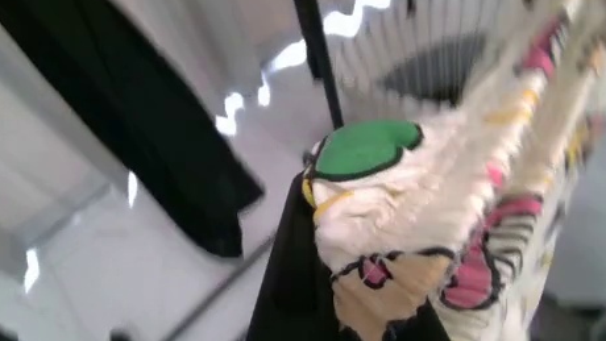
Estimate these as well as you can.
Who's closer to the camera, point (576, 274) or point (135, 7)?
A: point (576, 274)
B: point (135, 7)

A

What distance is point (418, 16) from the camera at?
A: 21 centimeters
B: 10 centimeters
C: 91 centimeters
D: 44 centimeters

C

What's the depth of point (186, 24) in this frame?
A: 172 centimeters
B: 121 centimeters
C: 243 centimeters

B

Find the depth of point (233, 20).
A: 35 centimeters
B: 68 centimeters
C: 130 centimeters

C

